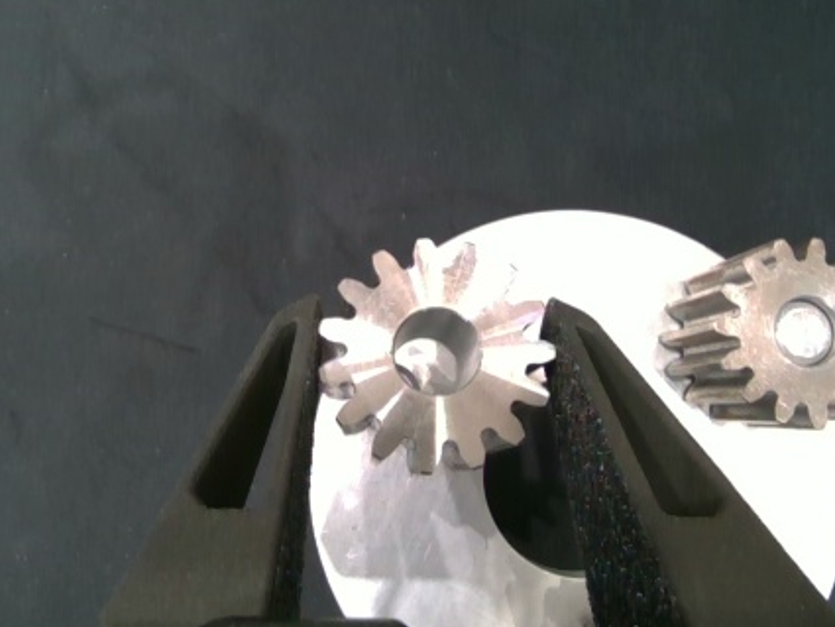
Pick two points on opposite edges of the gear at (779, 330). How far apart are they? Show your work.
Actual size ≈ 3.9 cm
Endpoints: (775, 242), (784, 423)
Size in pixels = √((784 − 775)² + (423 − 242)²) = 181 px
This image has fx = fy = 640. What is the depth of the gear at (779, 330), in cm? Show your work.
Distance from the camera = focal length × actual size / size in pixels = 640 × 3.9 / 181 = 13.8 cm
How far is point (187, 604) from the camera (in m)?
0.066
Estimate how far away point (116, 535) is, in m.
0.164
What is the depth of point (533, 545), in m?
0.160
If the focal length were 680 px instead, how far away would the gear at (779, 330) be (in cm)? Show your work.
Distance from the camera = focal length × actual size / size in pixels = 680 × 3.9 / 181 = 14.7 cm
